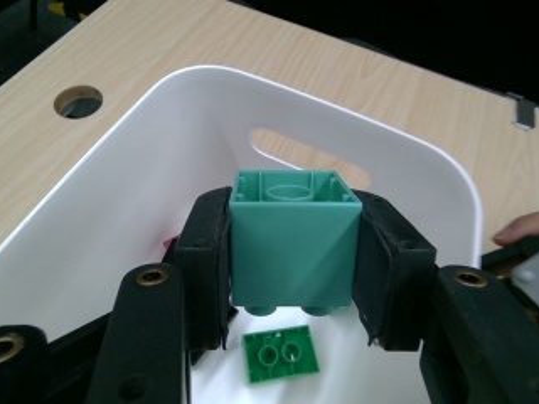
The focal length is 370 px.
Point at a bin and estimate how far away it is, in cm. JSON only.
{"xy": [155, 152], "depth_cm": 22.3}
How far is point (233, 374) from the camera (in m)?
0.258
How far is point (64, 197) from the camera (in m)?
0.166
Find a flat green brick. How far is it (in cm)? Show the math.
Position in the image: (280, 354)
Endpoints: (247, 359), (312, 349)
Size in the image = sqrt((312 - 247)^2 + (359 - 349)^2) = 66 px
True size ≈ 4.5 cm
Depth = focal length * true size / size in the image = 370 * 4.5 / 66 = 25.2 cm
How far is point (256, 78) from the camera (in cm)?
20.4
